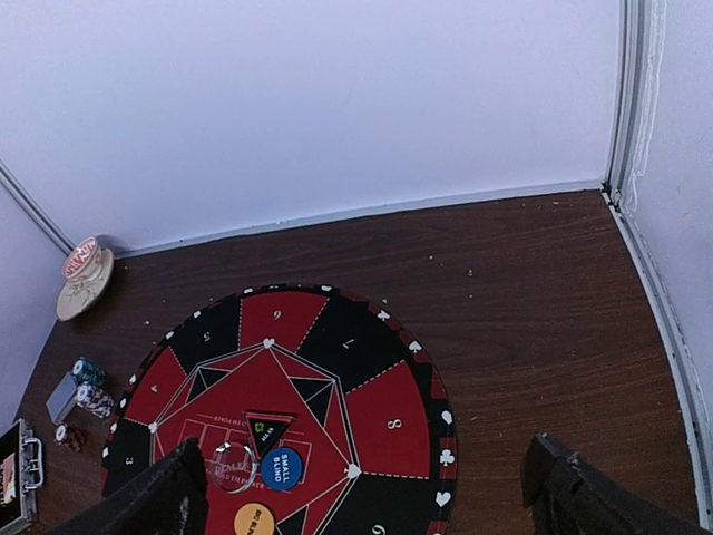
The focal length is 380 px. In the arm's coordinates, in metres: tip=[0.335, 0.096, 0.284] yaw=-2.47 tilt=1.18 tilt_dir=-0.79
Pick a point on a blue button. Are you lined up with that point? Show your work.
Blue button: pixel (281, 465)
Spot straight below the gripper: (446, 521)
Gap right in the picture ≈ -0.168 m
Gap up in the picture ≈ 0.067 m
Picture right, in the arm's axes = (cos(yaw), sin(yaw)) = (cos(-2.47), sin(-2.47)) = (-0.783, -0.622)
Picture up, in the arm's axes = (-sin(yaw), cos(yaw)) = (0.622, -0.783)
Move = gap right · picture right + gap up · picture up = -0.168 · (-0.783, -0.622) + 0.067 · (0.622, -0.783) = (0.173, 0.052) m
Target = tip + move = (0.335, 0.096) + (0.173, 0.052) = (0.508, 0.148) m
Distance to move = √(0.173² + 0.052²) = 0.181 m
Lined up (within 0.02 m)? 0.181 ≥ 0.02, so no
